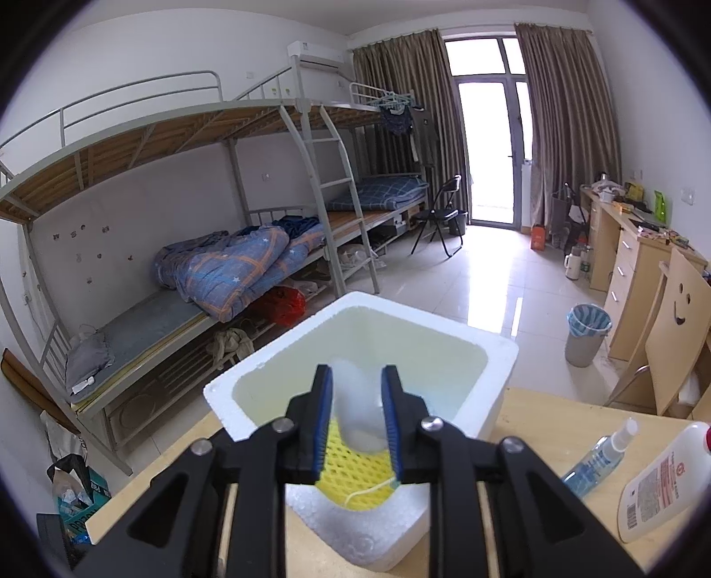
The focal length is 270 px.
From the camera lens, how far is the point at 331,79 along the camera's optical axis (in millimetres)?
2648

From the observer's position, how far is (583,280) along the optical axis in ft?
5.863

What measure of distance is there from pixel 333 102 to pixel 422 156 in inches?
61.34

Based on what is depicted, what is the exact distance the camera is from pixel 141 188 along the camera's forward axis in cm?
146.2

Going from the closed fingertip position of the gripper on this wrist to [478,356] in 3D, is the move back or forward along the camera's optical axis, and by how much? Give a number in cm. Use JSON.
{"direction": "forward", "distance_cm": 5.4}

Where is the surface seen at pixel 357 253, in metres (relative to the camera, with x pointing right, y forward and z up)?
(0.009, 2.207, 0.400)

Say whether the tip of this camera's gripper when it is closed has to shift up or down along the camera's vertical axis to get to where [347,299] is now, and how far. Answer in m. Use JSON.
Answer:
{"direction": "up", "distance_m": 0.040}

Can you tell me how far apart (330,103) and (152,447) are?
249.6 centimetres

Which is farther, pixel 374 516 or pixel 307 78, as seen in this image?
pixel 307 78

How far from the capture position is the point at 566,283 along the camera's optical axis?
5.878ft

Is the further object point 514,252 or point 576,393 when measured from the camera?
point 514,252

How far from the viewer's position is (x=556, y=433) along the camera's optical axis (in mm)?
237

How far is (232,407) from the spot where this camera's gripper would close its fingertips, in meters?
0.096

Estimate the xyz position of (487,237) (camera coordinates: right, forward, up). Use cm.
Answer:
(153.8, 287.0, 76.1)

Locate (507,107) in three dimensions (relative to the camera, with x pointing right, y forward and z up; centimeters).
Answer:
(181.4, 224.5, 233.4)

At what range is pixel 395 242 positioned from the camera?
10.033 ft

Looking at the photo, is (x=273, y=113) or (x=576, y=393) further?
(x=273, y=113)

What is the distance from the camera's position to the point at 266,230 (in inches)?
59.54

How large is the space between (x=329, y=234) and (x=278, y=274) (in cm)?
39.5

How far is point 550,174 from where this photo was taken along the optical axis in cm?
219.0

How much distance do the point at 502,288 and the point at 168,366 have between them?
2472 millimetres

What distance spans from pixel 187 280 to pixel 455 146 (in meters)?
3.174

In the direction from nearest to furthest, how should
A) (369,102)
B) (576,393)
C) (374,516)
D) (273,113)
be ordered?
(374,516) < (576,393) < (273,113) < (369,102)

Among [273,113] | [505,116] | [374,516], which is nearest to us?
[374,516]

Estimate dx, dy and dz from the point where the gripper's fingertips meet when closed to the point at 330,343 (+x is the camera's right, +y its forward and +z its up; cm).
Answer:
(-2.5, 12.0, -0.1)

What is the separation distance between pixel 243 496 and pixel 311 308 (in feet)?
6.605

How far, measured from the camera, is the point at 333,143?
3001 millimetres
